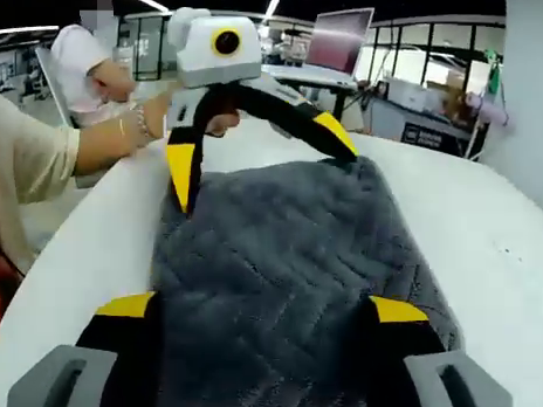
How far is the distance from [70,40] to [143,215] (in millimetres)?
778

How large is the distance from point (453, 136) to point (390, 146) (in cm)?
201.4

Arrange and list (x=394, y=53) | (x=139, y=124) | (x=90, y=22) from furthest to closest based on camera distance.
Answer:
(x=394, y=53) > (x=90, y=22) > (x=139, y=124)

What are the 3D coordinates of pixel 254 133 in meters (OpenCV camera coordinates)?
(-0.034, -0.142, 0.491)

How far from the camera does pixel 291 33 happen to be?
5.028 meters

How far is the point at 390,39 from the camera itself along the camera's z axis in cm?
405.0

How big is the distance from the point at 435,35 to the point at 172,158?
485.2 cm

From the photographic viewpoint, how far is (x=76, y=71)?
51.9 centimetres

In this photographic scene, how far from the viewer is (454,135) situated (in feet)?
6.107

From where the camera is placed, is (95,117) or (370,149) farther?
(95,117)

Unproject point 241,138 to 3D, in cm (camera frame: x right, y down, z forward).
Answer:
(-5.6, -12.2, 45.4)

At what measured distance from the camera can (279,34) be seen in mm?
5055

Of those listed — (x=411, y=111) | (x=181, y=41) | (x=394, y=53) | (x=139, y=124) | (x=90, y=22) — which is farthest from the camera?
(x=394, y=53)

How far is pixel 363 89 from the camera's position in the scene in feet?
7.773

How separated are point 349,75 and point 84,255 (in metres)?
0.702

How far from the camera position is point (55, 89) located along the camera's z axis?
51.7 cm

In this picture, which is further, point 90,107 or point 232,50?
point 90,107

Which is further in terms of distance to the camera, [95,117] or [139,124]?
[95,117]

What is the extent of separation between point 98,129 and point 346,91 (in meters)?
0.675

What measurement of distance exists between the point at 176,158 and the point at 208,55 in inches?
3.80

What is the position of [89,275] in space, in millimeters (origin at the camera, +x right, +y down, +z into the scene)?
(-141, 60, 150)

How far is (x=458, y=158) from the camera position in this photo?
27.46 inches

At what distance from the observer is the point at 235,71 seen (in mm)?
200
